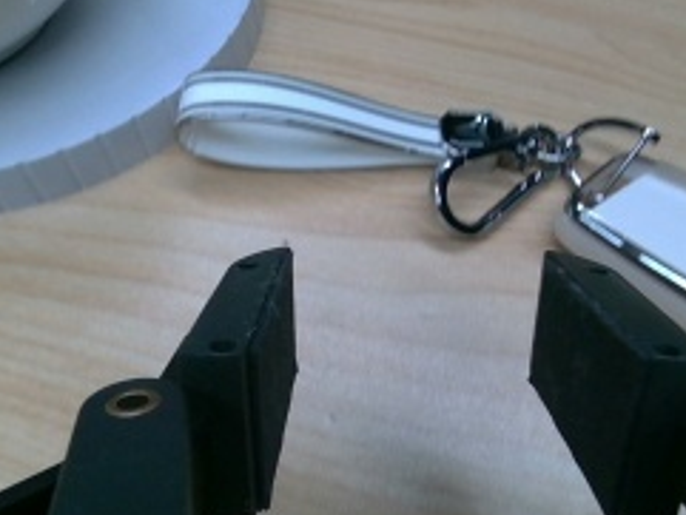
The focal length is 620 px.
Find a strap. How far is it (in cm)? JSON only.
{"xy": [260, 120], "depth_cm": 15.7}
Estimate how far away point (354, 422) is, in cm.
13.8
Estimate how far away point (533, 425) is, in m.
0.14
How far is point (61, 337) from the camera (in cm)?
14.6
